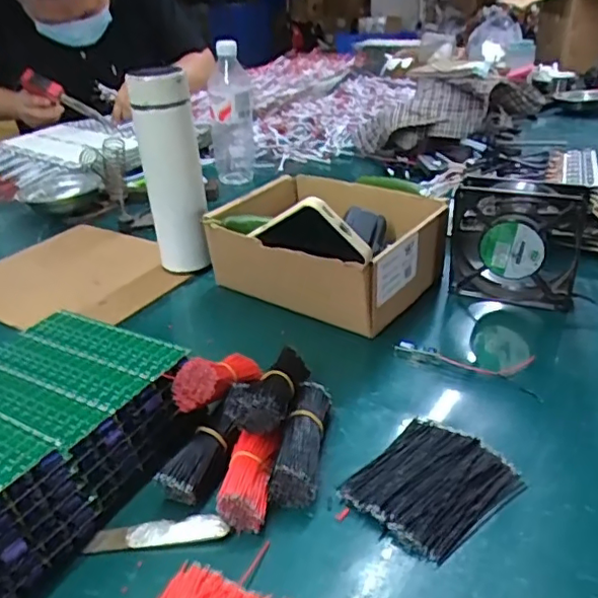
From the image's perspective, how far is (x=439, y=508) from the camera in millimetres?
375

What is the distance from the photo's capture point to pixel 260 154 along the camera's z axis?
115.0cm

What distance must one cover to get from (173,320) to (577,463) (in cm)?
39.9

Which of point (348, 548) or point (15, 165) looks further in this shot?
point (15, 165)

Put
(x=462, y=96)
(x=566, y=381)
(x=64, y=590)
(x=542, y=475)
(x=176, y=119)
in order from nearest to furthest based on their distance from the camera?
(x=64, y=590) < (x=542, y=475) < (x=566, y=381) < (x=176, y=119) < (x=462, y=96)

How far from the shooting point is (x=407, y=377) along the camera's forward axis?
1.668 feet

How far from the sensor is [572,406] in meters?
0.46

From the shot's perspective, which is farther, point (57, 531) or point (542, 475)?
point (542, 475)

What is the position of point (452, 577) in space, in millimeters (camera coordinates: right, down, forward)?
(89, 161, 341)

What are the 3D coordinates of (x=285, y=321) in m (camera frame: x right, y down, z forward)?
(-0.014, 0.023, 0.603)

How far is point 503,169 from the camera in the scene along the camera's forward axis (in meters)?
0.79

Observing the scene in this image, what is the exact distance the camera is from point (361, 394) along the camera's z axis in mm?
491

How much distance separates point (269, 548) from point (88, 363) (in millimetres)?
192

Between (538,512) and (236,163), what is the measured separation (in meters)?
0.80

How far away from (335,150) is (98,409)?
0.84m

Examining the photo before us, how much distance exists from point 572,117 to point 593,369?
100.6cm

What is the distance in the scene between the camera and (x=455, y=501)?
1.246 ft

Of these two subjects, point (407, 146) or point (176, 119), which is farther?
point (407, 146)

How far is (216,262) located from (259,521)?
1.104 ft

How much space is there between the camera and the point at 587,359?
20.11 inches

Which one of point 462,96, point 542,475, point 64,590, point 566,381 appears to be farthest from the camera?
point 462,96

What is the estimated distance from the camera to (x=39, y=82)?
1136 mm

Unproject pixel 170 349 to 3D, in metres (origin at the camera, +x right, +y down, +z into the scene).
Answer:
(-0.099, 0.039, 0.454)
